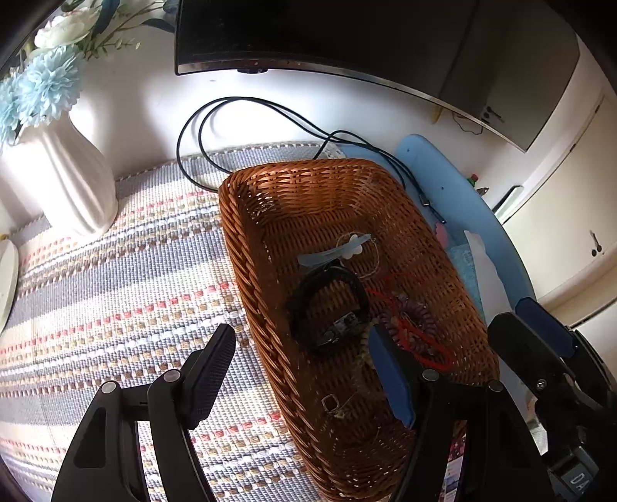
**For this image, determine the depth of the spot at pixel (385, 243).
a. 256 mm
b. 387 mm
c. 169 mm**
a

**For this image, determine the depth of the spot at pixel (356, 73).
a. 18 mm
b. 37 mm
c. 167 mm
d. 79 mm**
c

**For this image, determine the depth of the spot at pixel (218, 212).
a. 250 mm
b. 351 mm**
a

